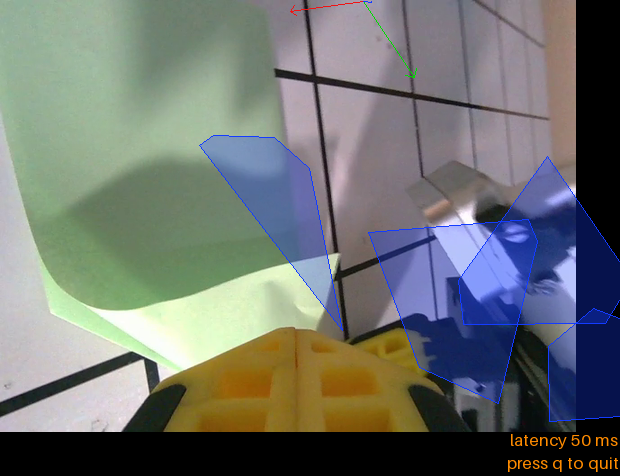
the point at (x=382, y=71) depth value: 21.8 cm
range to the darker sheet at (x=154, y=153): 12.2 cm
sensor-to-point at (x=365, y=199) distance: 20.2 cm
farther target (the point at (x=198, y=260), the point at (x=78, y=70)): the point at (x=198, y=260)
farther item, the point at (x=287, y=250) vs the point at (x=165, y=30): the point at (x=287, y=250)
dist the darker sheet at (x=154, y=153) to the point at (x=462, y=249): 10.7 cm
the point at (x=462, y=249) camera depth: 11.3 cm
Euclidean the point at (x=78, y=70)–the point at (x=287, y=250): 10.3 cm
